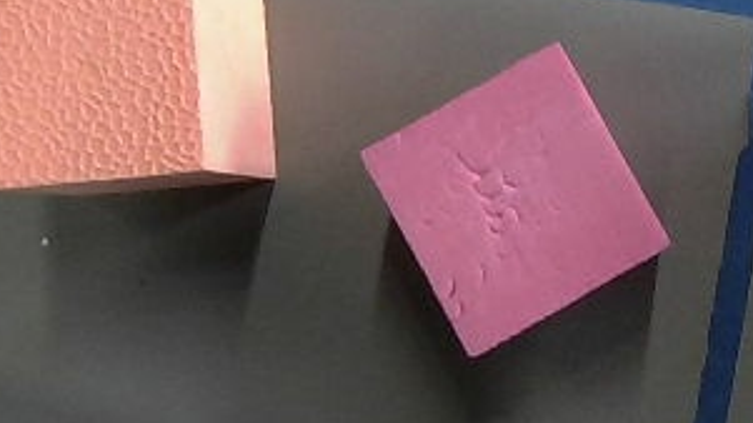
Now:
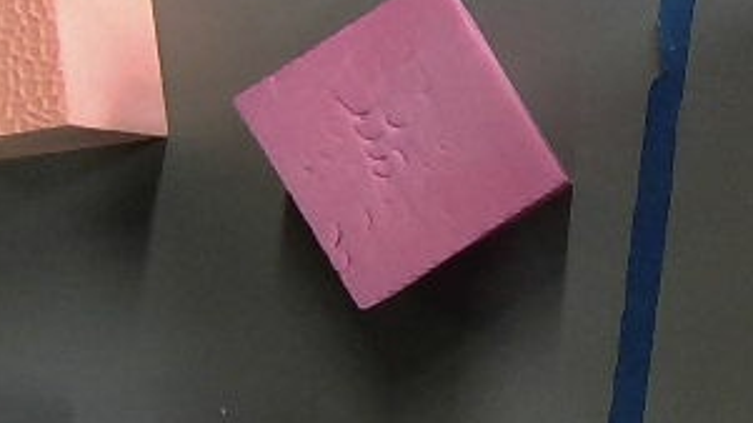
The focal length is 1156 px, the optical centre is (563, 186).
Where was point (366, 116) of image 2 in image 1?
[485, 175]
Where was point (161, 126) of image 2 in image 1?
[270, 168]
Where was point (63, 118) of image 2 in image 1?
[198, 164]
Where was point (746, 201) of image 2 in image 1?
out of view
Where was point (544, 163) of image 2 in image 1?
[651, 229]
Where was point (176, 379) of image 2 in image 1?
[270, 411]
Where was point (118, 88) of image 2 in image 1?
[241, 134]
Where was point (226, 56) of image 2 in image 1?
[336, 105]
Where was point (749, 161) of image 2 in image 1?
out of view
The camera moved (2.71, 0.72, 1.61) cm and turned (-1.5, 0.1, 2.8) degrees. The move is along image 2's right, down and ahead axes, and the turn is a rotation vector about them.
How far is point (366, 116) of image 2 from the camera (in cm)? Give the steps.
Same point in image 1: (485, 175)
Lens distortion: small
With the camera's turn undone = (485, 175) rotated by (1.5, -0.1, -2.8) degrees = (482, 149)
Disparity in x = 482 - 366 = 116 px
Pixels from centre = 482 - 563 = -81 px
Depth = (focal length × move right - pixels from centre × move ahead) / disparity = (1156 × 2.71 - (-81) × 1.61) / 116 = (3132.76 - (-130.41)) / 116 = 3263.17 / 116 = 28.1 cm
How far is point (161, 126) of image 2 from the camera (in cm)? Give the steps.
Same point in image 1: (270, 168)
Lens distortion: small
With the camera's turn undone = (270, 168) rotated by (1.5, -0.1, -2.8) degrees = (266, 152)
Disparity in x = 266 - 161 = 105 px
Pixels from centre = 266 - 563 = -297 px
Depth = (focal length × move right - pixels from centre × move ahead) / disparity = (1156 × 2.71 - (-297) × 1.61) / 105 = (3132.76 - (-478.17)) / 105 = 3610.93 / 105 = 34.4 cm
